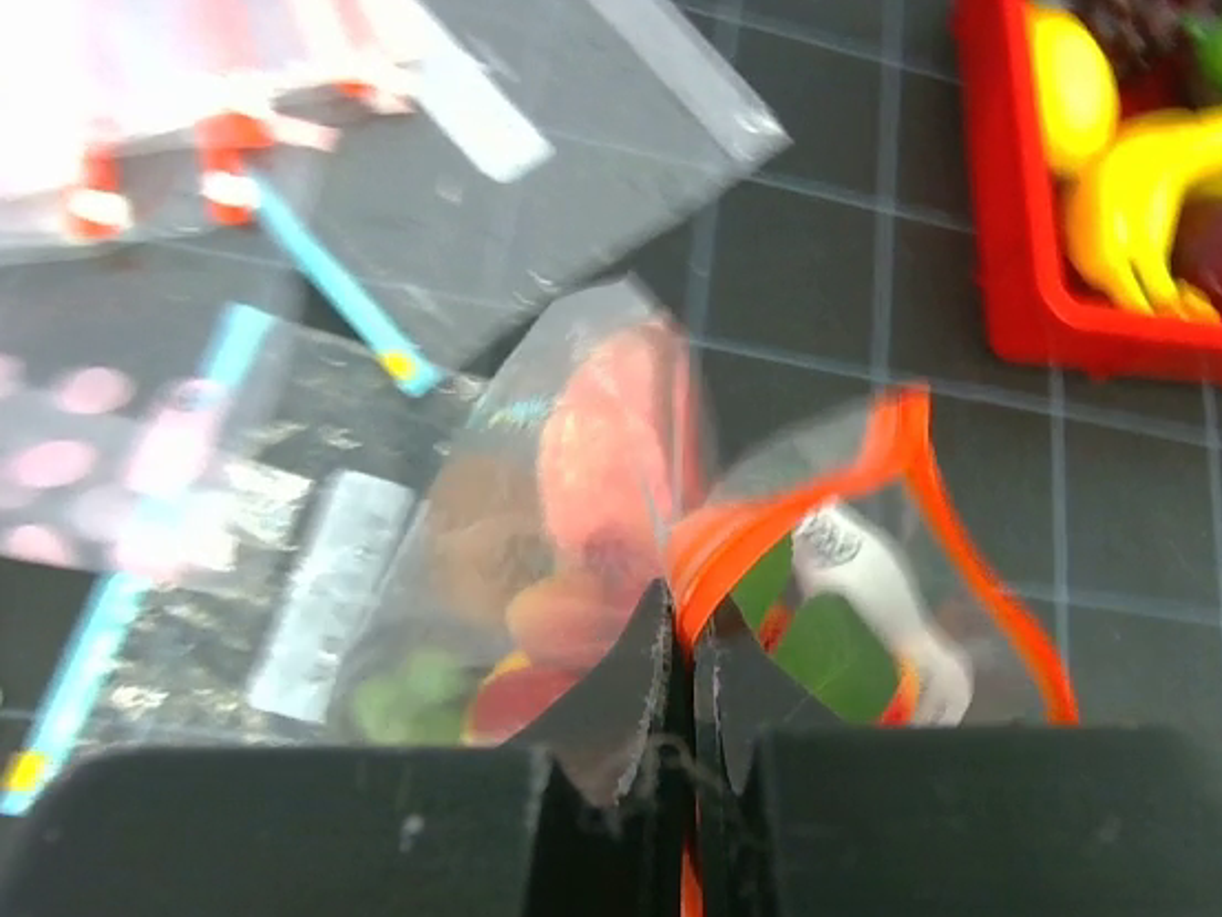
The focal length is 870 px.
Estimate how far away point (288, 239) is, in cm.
41.1
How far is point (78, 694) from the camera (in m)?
0.345
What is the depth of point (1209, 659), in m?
0.471
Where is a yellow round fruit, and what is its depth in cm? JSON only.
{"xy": [1077, 91], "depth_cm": 47.3}
